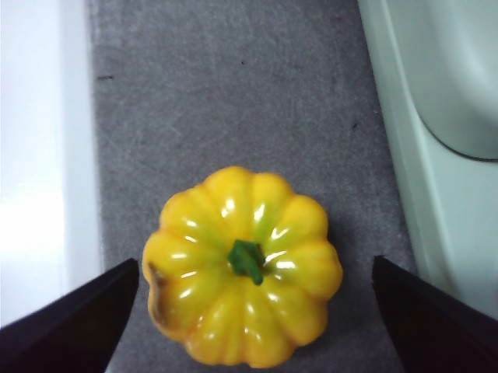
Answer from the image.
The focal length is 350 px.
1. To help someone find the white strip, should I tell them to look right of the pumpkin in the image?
no
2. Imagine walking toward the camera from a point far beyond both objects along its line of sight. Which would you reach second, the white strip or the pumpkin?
the pumpkin
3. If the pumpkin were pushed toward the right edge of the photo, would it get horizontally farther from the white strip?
yes
